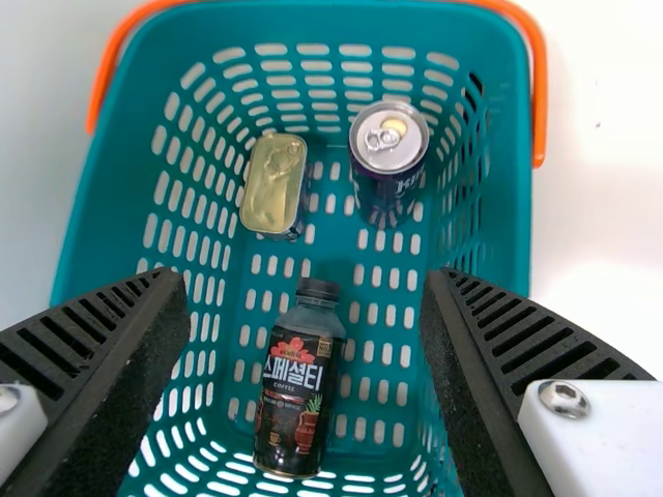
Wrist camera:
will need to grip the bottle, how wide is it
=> Around 0.063m
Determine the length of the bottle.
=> Around 0.162m
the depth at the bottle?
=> Around 0.341m
